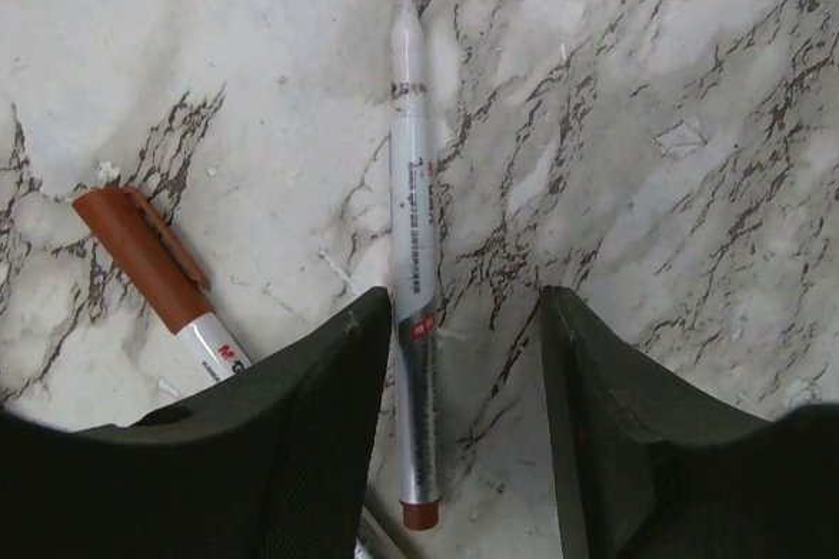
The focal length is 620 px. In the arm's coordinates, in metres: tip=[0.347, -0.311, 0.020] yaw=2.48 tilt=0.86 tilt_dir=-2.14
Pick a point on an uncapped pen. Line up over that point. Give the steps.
Uncapped pen: at (410, 230)
Spot straight below the gripper: (468, 297)
Offset right in the picture ≈ -0.014 m
Offset up in the picture ≈ 0.017 m
Picture right, in the arm's axes = (cos(yaw), sin(yaw)) = (cos(2.48), sin(2.48)) = (-0.789, 0.614)
Picture up, in the arm's axes = (-sin(yaw), cos(yaw)) = (-0.614, -0.789)
Move = offset right * picture right + offset up * picture up = -0.014 * (-0.789, 0.614) + 0.017 * (-0.614, -0.789) = (0.001, -0.022) m
New position = tip + move = (0.347, -0.311) + (0.001, -0.022) = (0.348, -0.333) m
Distance to move = sqrt(0.001^2 + (-0.022)^2) = 0.022 m
Lined up already (within 0.02 m)? 0.022 >= 0.02, so no
